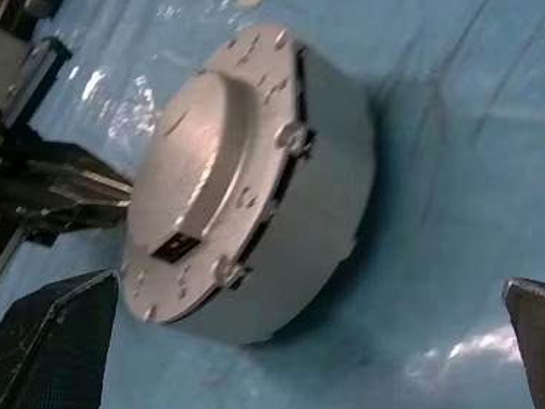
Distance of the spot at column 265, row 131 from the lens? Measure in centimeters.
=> 14.2 cm.
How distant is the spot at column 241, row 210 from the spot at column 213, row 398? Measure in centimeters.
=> 8.2 cm.
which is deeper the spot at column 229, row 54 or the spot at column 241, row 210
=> The spot at column 229, row 54.
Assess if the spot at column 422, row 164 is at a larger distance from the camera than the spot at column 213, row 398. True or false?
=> False.
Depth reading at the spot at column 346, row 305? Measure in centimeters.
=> 15.8 cm.
